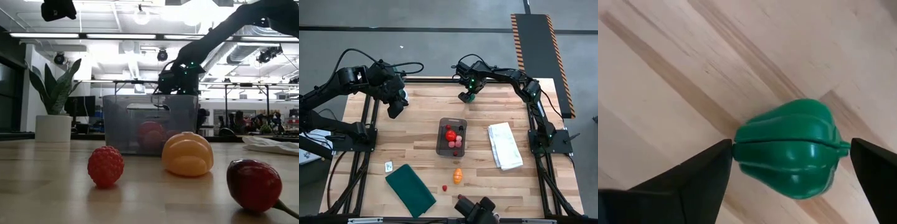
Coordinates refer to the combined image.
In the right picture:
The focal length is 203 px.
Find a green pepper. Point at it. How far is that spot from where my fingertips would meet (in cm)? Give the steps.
Where the fingertips would meet: at (795, 147), depth: about 10.9 cm
Green pepper: at (788, 148), depth: about 8.8 cm
Forward = object depth - fingertip depth = 8.8 - 10.9 = -2.1 cm
Right of the fingertips: about -0.5 cm
Down from the fingertips: about -0.3 cm
Total distance = sqrt(forward^2 + right^2 + down^2) = sqrt((-2.1)^2 + (-0.5)^2 + (-0.3)^2) = 2.2 cm
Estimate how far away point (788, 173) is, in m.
0.091
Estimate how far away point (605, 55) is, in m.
0.118
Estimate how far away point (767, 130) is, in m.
0.096
